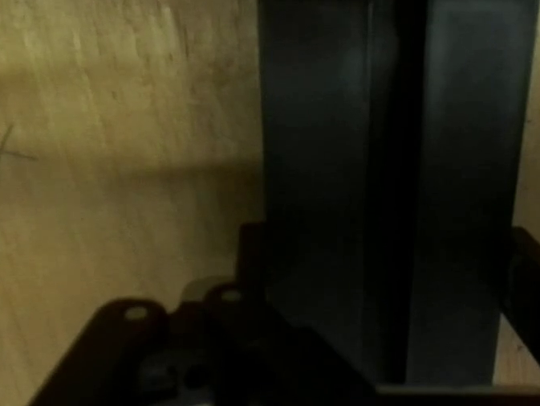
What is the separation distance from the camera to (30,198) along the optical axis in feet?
0.588

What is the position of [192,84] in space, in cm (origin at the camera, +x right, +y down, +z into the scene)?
(-2.2, -3.4, 16.6)

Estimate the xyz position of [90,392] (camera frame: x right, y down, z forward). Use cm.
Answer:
(-2.8, 2.9, 9.3)

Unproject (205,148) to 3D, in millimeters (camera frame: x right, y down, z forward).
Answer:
(-19, -16, 174)

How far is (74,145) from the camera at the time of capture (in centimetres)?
17.3

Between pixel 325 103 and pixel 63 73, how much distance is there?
78 mm

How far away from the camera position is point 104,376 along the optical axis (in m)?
0.096

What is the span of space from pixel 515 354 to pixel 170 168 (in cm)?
13.2

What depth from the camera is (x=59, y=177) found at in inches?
6.95

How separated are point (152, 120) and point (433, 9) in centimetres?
8.4

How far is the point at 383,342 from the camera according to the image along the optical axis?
0.171m

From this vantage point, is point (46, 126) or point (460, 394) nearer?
point (460, 394)

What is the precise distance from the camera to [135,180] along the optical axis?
17.7 centimetres

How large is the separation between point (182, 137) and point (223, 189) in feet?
0.065

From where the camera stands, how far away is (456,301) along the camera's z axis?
0.523ft

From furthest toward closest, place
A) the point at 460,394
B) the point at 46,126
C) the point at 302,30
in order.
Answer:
the point at 46,126
the point at 302,30
the point at 460,394

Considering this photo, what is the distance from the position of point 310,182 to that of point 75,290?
9.4cm

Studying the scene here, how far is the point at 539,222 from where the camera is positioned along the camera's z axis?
184mm

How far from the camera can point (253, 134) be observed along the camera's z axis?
17.2 cm

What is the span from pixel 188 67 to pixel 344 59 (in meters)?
0.052

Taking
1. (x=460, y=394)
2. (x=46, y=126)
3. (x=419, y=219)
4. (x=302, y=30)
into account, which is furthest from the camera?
(x=46, y=126)

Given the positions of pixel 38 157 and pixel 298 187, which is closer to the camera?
pixel 298 187

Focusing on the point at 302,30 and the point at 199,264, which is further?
the point at 199,264
